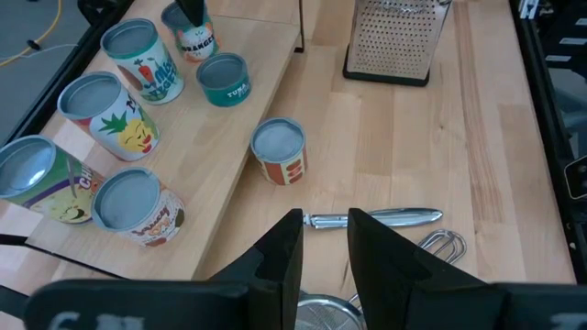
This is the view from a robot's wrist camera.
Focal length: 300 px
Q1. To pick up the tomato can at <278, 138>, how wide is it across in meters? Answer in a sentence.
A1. The tomato can at <278, 138> is approximately 0.060 m in width.

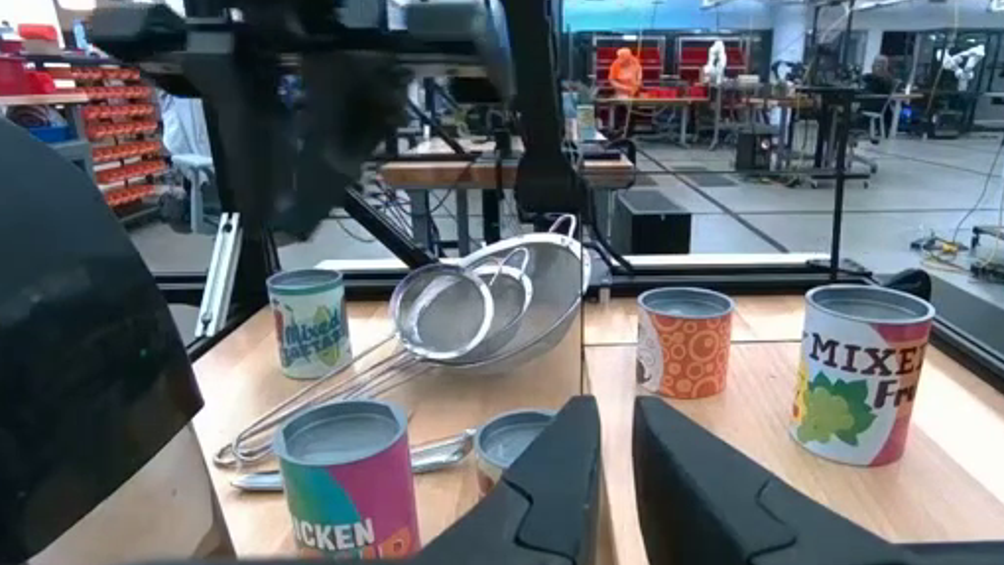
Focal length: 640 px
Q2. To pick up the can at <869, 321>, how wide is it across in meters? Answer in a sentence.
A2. The can at <869, 321> is approximately 0.062 m in width.

